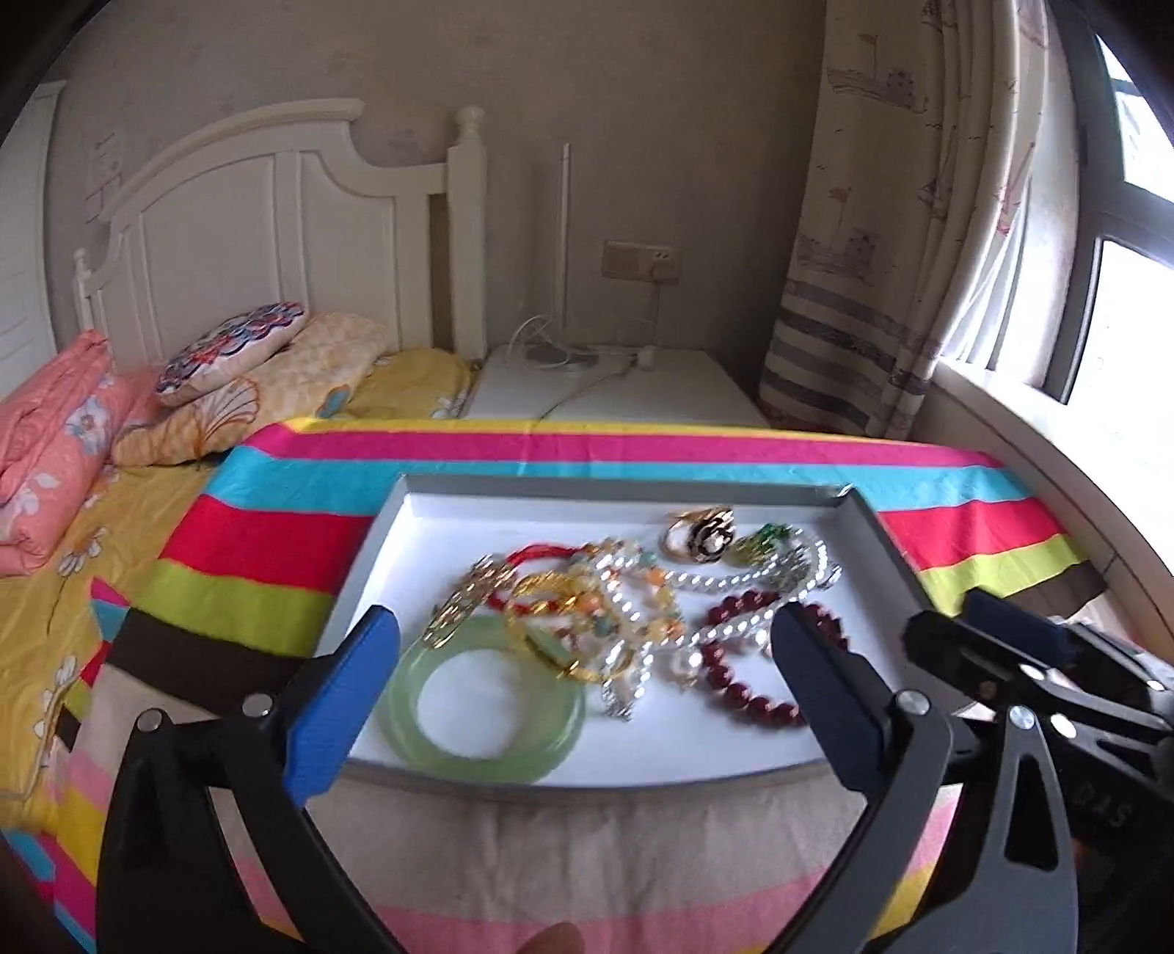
width (the black flower brooch) = 1.1 inches
max dimension of the black flower brooch = 1.7 inches
closer to viewer the grey-rimmed white tray vs the curtain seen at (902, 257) = The grey-rimmed white tray
the black flower brooch vs the white nightstand closest = The black flower brooch
camera range to the striped cloth = 10.3 inches
